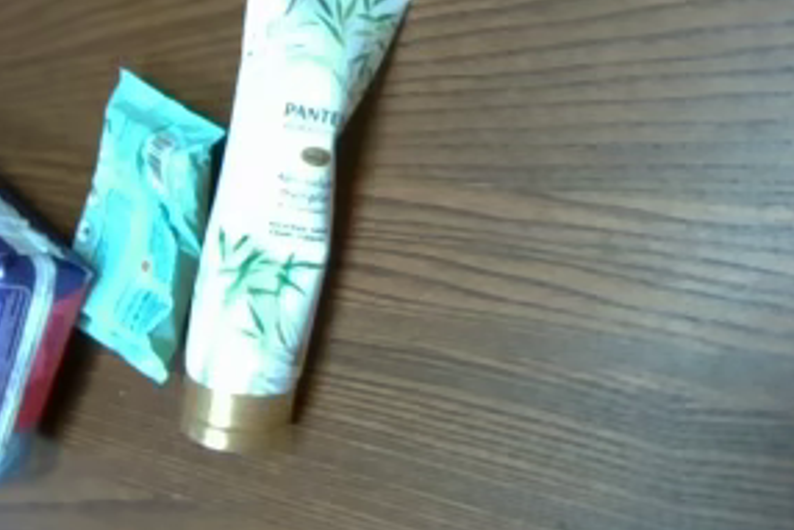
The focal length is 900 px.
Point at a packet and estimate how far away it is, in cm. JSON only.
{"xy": [137, 237], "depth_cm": 42.6}
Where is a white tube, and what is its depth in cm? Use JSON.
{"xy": [323, 4], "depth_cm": 36.7}
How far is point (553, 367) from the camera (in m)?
0.358
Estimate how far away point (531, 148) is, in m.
0.370
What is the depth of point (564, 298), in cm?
35.9
